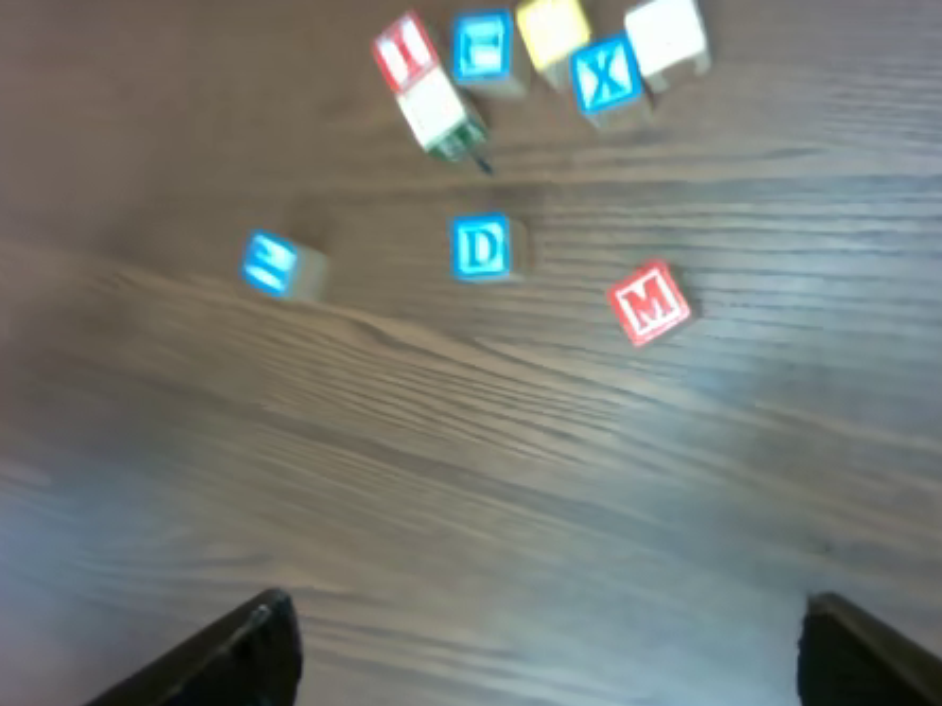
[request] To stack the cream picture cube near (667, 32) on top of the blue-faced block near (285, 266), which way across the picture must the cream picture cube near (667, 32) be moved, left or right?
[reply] Left
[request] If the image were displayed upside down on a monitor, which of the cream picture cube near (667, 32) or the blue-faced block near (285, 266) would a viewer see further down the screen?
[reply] The cream picture cube
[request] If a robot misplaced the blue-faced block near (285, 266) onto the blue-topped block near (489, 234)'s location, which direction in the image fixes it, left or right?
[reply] Left
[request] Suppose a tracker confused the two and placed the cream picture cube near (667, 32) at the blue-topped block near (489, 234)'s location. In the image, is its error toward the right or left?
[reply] Left
